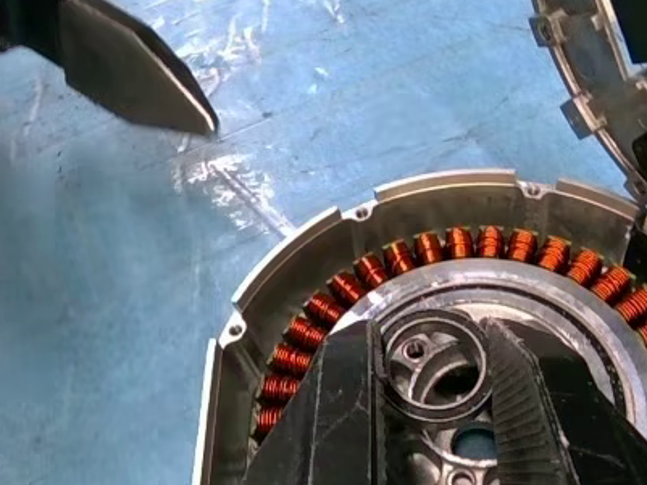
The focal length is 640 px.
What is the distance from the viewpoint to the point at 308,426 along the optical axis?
72 millimetres

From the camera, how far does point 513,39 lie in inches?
7.93

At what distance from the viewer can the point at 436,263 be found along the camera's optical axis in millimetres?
120

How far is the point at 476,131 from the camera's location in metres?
0.180

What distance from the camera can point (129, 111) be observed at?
17.1 centimetres

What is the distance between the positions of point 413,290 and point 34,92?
175mm

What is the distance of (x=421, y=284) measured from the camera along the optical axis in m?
0.117

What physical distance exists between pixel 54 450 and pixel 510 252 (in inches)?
4.14

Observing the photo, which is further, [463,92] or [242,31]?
[242,31]

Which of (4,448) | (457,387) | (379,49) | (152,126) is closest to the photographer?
(457,387)

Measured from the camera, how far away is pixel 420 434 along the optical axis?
0.099 metres

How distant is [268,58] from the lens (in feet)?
0.729

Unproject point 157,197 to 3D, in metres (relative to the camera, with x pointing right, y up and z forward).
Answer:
(-0.048, 0.013, 0.188)

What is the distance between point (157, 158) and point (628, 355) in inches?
5.78

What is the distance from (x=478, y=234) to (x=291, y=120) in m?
0.092

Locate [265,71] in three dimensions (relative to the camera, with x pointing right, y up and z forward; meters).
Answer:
(-0.019, 0.057, 0.218)

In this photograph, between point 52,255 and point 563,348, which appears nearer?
point 563,348
